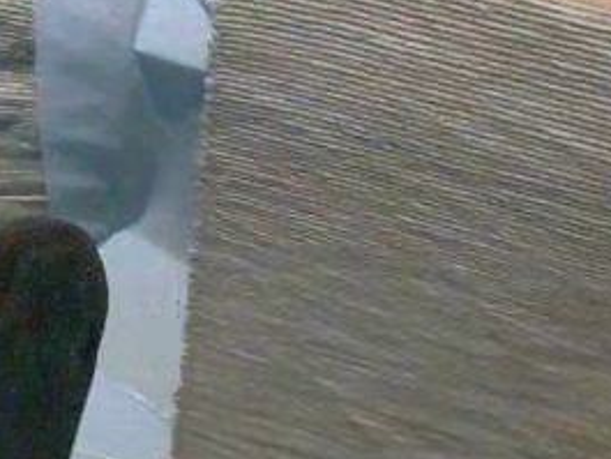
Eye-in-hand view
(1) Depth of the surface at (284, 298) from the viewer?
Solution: I'd estimate 0.224 metres.
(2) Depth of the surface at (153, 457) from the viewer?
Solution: I'd estimate 0.282 metres.
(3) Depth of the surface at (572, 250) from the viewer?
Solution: I'd estimate 0.196 metres.
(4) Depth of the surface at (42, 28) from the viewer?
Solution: I'd estimate 0.198 metres.
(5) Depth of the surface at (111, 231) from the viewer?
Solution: I'd estimate 0.243 metres.
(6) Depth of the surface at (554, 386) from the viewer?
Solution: I'd estimate 0.218 metres.
